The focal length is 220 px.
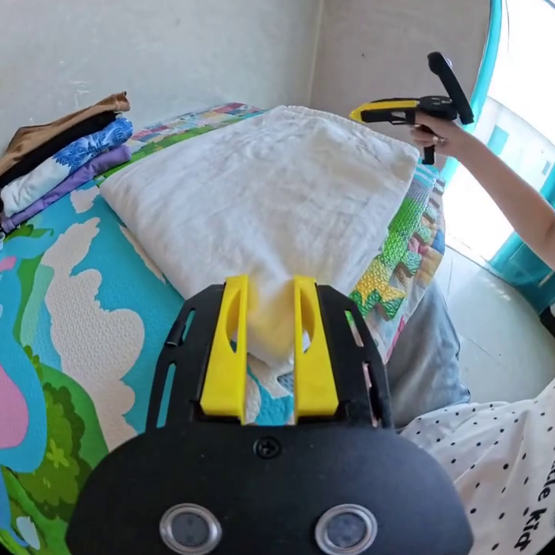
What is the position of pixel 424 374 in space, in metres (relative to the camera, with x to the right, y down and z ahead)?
(0.313, 0.207, 0.378)

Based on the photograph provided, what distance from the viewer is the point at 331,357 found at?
77 millimetres

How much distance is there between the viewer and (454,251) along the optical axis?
1536 mm

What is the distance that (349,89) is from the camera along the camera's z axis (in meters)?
1.283

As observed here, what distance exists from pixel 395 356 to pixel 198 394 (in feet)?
1.578

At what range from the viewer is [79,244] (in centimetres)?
29.1

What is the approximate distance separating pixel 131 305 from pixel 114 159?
0.508 m

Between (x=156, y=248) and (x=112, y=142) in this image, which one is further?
(x=112, y=142)

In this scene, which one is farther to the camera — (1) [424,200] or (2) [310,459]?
(1) [424,200]

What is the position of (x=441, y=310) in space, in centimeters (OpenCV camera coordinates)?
(38.5, 7.9, 42.7)

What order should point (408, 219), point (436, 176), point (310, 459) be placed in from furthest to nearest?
point (436, 176), point (408, 219), point (310, 459)

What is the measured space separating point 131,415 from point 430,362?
1.705 feet

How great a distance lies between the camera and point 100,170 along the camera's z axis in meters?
0.446

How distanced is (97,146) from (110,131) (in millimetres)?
54

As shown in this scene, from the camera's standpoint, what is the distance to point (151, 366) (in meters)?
0.192

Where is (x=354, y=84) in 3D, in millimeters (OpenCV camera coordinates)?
(602, -1478, 1229)

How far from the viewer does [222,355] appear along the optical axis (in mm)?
77

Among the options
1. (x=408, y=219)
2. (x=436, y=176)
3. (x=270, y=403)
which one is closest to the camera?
(x=270, y=403)

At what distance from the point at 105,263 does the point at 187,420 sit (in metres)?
0.319

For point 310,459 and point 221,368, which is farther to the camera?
point 221,368

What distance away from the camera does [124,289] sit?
0.243 m

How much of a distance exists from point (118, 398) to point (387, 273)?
1.151ft

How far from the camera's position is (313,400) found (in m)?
0.063
